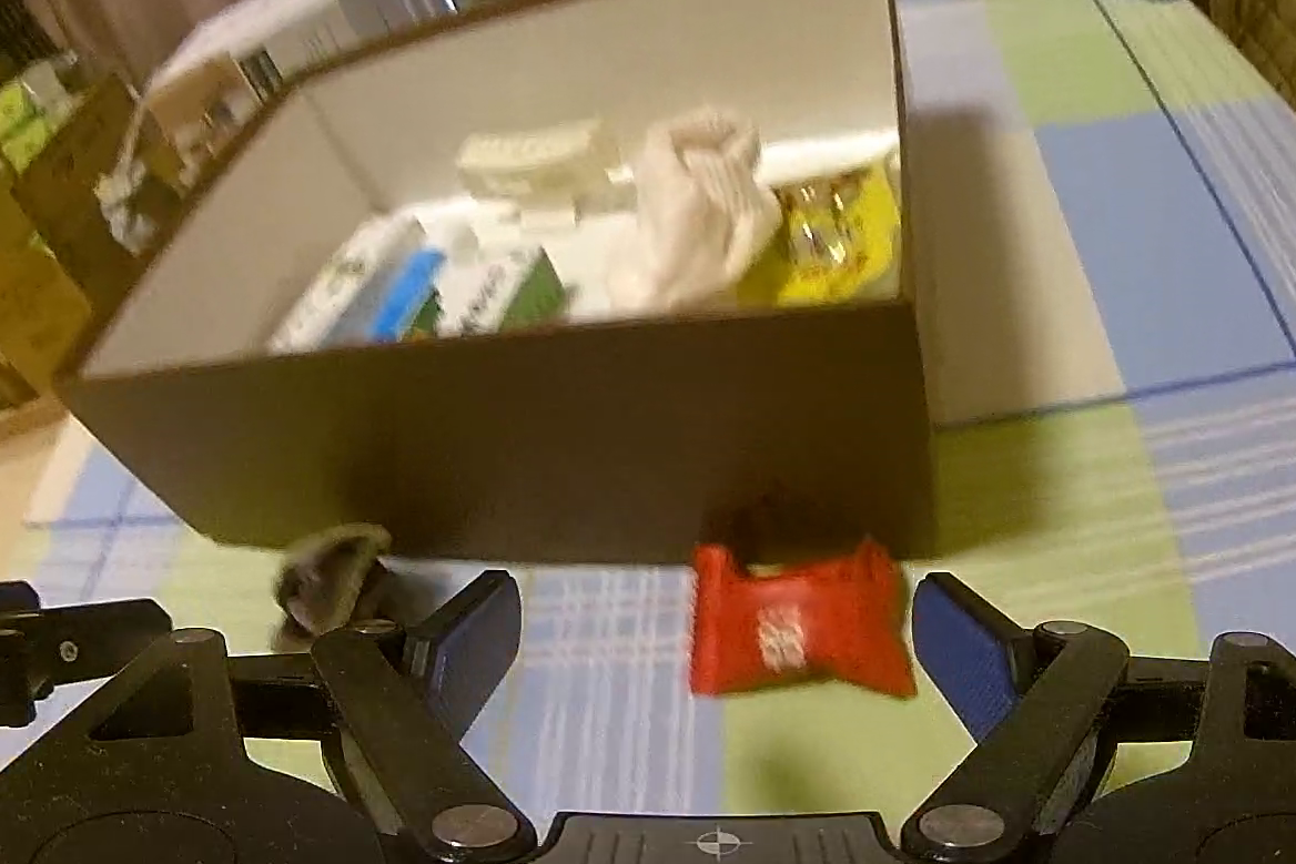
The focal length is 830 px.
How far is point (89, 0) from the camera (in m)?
1.297
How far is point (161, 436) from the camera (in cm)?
27.2
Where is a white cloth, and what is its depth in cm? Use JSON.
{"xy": [709, 219], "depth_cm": 31.9}
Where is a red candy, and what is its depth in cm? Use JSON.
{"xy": [820, 619], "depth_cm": 23.0}
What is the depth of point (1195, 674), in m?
0.078
